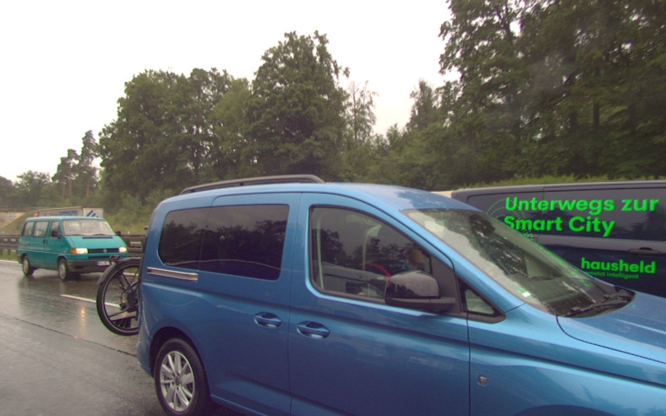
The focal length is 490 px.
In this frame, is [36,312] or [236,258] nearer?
[236,258]

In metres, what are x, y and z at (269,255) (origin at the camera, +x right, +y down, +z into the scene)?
(-0.41, 0.30, 3.13)

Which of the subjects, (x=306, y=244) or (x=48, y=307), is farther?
(x=48, y=307)

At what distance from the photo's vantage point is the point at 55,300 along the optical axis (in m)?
13.8

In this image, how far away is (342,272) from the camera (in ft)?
11.5

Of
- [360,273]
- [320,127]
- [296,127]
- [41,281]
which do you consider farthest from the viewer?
[320,127]

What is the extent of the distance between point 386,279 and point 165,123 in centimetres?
7888

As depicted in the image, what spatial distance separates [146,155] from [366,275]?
78.2m

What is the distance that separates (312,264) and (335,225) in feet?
1.84

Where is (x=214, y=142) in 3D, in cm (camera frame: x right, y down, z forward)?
(-1860, -1007, 7580)

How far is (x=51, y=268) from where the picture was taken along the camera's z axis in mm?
13818

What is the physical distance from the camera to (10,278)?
14.9 meters

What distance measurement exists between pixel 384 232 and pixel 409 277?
131 cm

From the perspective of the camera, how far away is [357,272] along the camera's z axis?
382cm

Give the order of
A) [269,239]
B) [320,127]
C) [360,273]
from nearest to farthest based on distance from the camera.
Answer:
[269,239] → [360,273] → [320,127]

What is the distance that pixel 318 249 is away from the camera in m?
3.39

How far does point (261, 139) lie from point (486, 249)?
5982 cm

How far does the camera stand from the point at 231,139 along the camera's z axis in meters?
64.7

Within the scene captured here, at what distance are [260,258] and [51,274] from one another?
13321mm

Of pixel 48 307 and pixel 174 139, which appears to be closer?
pixel 48 307

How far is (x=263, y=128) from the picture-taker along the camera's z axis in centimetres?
5569

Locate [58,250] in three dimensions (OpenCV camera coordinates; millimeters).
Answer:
(-7990, 1190, 13628)

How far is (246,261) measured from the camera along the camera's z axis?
315cm
